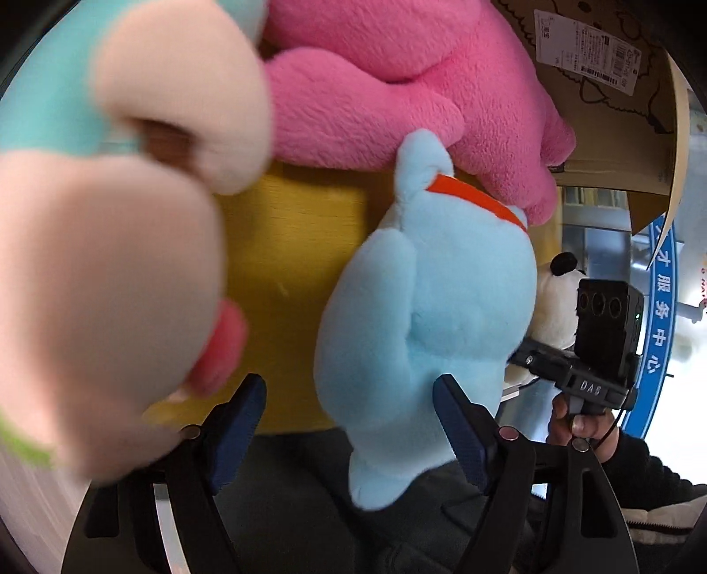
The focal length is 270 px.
Pixel (215, 424) sits 7.8 cm from the camera.
The range offset of pixel (281, 364) beyond pixel (420, 357) is 6.2 cm.
Of the two, pixel (456, 190) and pixel (235, 260), the one nearest the camera is pixel (456, 190).
The depth of pixel (402, 273) is 11.4 cm.
The direct distance between pixel (215, 424) and pixel (456, 190) works out to 14.9 cm.
From pixel (235, 260) to pixel (281, 364) it is 8.2 cm.
